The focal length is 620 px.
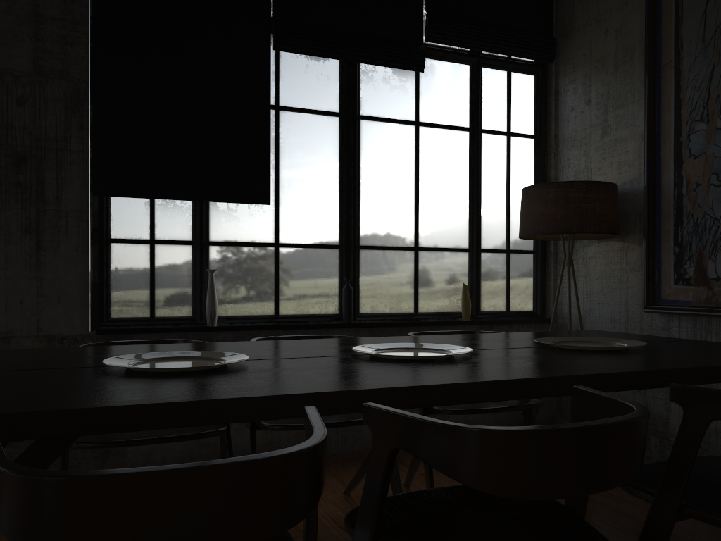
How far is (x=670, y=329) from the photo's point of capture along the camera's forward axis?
4.48 meters

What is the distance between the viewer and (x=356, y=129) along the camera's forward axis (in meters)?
4.92

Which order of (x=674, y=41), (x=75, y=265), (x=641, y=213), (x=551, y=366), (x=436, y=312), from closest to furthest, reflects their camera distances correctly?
(x=551, y=366) < (x=75, y=265) < (x=674, y=41) < (x=641, y=213) < (x=436, y=312)

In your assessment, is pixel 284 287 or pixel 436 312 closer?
pixel 284 287

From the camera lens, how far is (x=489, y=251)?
544 centimetres

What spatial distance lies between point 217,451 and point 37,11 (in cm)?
315

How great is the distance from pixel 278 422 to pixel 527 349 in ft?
4.24

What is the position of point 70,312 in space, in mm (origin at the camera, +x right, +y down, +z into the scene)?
(-1905, 143, 4092)

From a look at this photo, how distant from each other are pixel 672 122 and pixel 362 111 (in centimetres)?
227

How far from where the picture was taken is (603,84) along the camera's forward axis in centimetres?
508

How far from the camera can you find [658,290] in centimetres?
450

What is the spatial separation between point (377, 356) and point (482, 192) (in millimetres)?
3159

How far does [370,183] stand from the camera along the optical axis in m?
5.01

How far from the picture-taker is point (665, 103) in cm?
445

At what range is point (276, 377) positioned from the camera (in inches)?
80.5

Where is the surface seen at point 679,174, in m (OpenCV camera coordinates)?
(2.22, -0.81, 4.34)

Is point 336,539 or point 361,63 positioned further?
point 361,63

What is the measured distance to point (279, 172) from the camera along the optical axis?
4.73m

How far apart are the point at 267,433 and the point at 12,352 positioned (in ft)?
7.18

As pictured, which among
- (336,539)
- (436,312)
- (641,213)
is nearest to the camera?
(336,539)

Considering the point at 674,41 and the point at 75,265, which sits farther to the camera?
the point at 674,41

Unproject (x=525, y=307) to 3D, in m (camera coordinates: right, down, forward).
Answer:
(1.48, 0.15, 5.61)

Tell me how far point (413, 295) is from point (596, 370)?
9.76 feet
